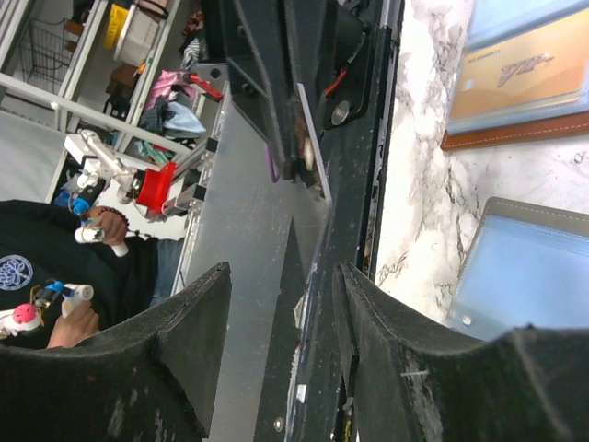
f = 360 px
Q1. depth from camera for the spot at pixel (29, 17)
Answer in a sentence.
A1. The estimated depth of the spot at pixel (29, 17) from the camera is 71.7 inches.

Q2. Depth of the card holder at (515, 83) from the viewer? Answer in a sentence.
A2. The range from the camera to the card holder at (515, 83) is 9.3 inches.

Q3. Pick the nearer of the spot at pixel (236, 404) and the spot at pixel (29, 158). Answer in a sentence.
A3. In this photo, of the spot at pixel (236, 404) and the spot at pixel (29, 158), the one closer to the camera is the spot at pixel (236, 404).

